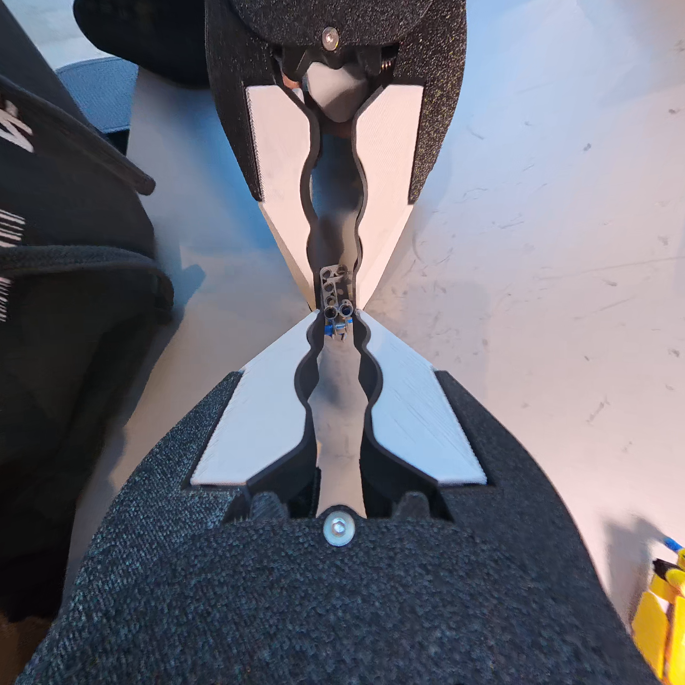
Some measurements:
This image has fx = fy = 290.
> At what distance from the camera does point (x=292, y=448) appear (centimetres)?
Point (x=292, y=448) sits about 6.9 centimetres away.
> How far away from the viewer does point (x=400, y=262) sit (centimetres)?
Roughly 18.0 centimetres.
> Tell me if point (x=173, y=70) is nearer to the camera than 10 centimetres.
no
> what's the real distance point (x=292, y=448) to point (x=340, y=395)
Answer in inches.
About 4.1 inches apart.
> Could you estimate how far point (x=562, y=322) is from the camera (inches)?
Estimated at 6.4 inches.
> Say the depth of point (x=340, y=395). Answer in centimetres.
It's roughly 17.3 centimetres from the lens.
